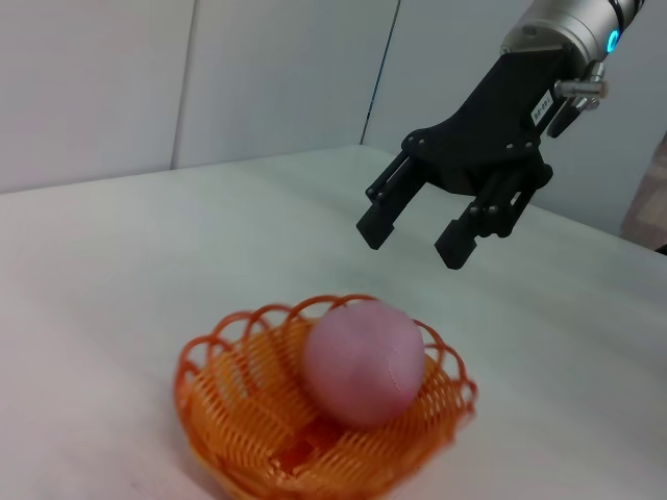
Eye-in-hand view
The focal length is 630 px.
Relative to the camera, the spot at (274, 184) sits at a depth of 25.3 inches.
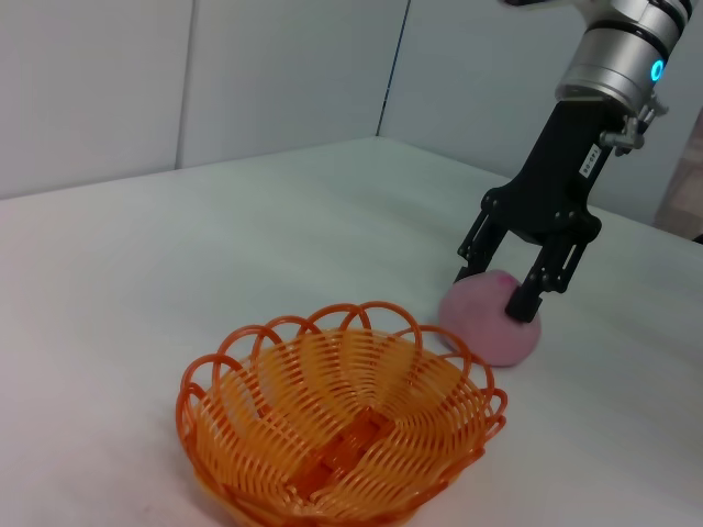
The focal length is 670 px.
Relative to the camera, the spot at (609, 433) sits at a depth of 14.5 inches.
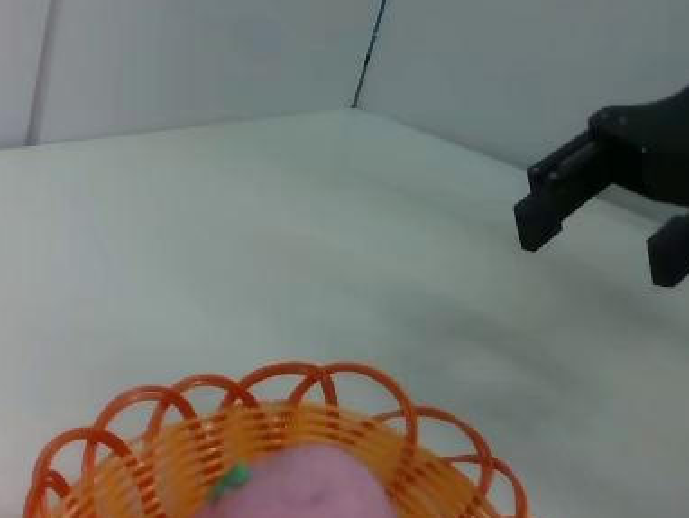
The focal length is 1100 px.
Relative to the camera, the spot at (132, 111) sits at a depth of 26.2 inches.
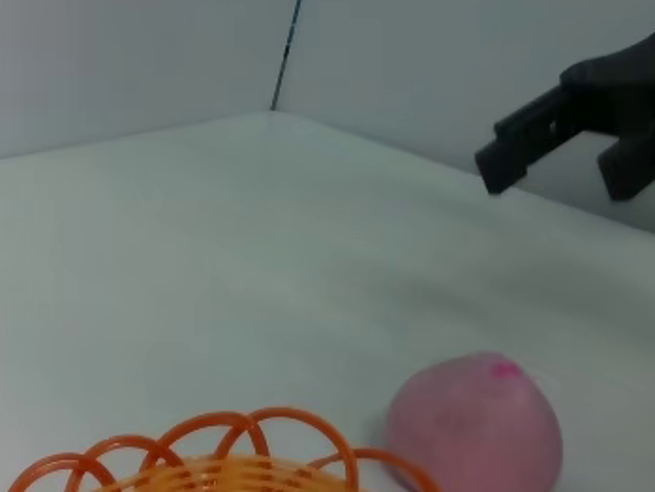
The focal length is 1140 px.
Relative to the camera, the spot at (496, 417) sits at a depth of 15.2 inches.
